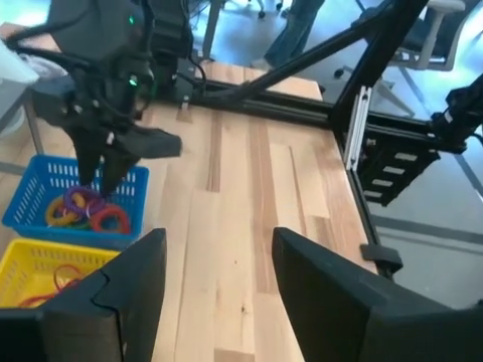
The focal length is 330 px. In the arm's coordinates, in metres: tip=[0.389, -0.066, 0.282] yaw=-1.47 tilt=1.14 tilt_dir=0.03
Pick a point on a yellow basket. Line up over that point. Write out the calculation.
Yellow basket: at (22, 281)
Spot straight below the gripper: below the picture
Gap right in the picture ~ -0.164 m
Gap up in the picture ~ 0.112 m
Picture right, in the arm's axes = (cos(yaw), sin(yaw)) = (cos(-1.47), sin(-1.47)) = (0.101, -0.995)
Picture up, in the arm's axes = (-sin(yaw), cos(yaw)) = (0.995, 0.101)
Move = gap right * picture right + gap up * picture up = -0.164 * (0.101, -0.995) + 0.112 * (0.995, 0.101) = (0.095, 0.174) m
Goal = tip + move = (0.389, -0.066) + (0.095, 0.174) = (0.484, 0.108) m
Distance to move = sqrt(0.095**2 + 0.174**2) = 0.198 m
Lined up to begin with (within 0.02 m)? 0.198 >= 0.02, so no
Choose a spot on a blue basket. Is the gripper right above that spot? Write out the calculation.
Blue basket: at (51, 175)
Spot straight below the gripper: below the picture
Gap right in the picture ~ -0.173 m
Gap up in the picture ~ 0.259 m
Picture right, in the arm's axes = (cos(yaw), sin(yaw)) = (cos(-1.47), sin(-1.47)) = (0.101, -0.995)
Picture up, in the arm's axes = (-sin(yaw), cos(yaw)) = (0.995, 0.101)
Move = gap right * picture right + gap up * picture up = -0.173 * (0.101, -0.995) + 0.259 * (0.995, 0.101) = (0.240, 0.198) m
Goal = tip + move = (0.389, -0.066) + (0.240, 0.198) = (0.629, 0.132) m
Distance to move = sqrt(0.240**2 + 0.198**2) = 0.311 m
Lined up (within 0.02 m)? 0.311 >= 0.02, so no
